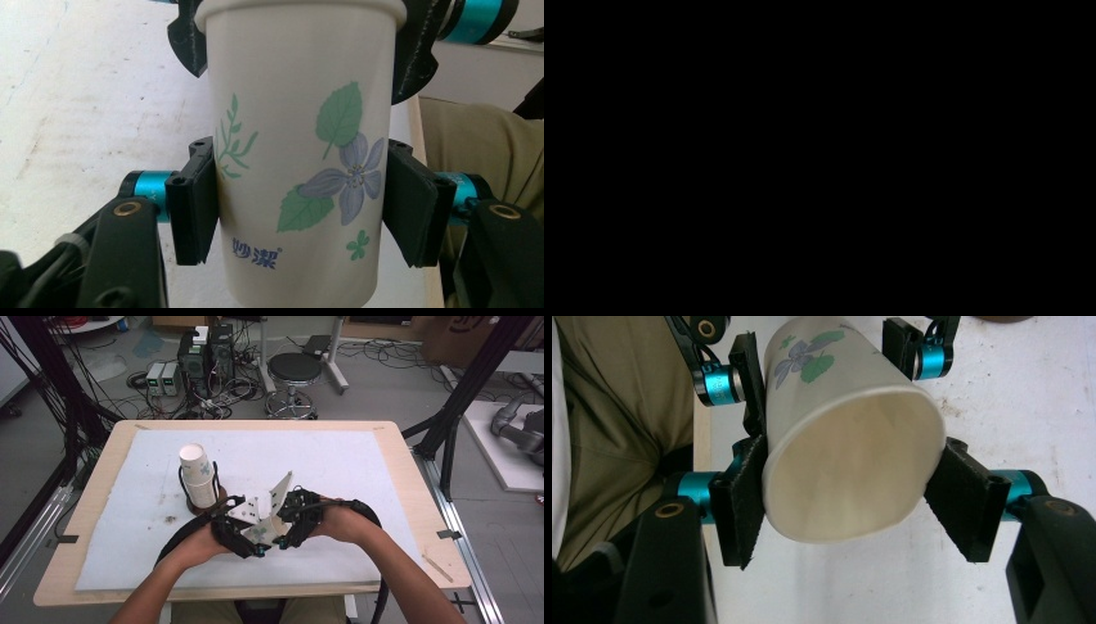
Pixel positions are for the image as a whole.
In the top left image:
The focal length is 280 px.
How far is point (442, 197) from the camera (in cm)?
6.3
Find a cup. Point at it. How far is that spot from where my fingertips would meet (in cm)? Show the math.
Where the fingertips would meet: pixel (296, 172), depth ≈ 11.4 cm
Cup: pixel (301, 128), depth ≈ 6.2 cm
Ahead = object depth − fingertip depth = 6.2 − 11.4 = -5.2 cm
Right of the fingertips ≈ -0.3 cm
Down from the fingertips ≈ -1.3 cm
Straight-line distance = √(ahead² + right² + down²) = √((-5.2)² + (-0.3)² + (-1.3)²) = 5.4 cm
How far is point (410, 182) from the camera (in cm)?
7.2
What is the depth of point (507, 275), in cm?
4.8
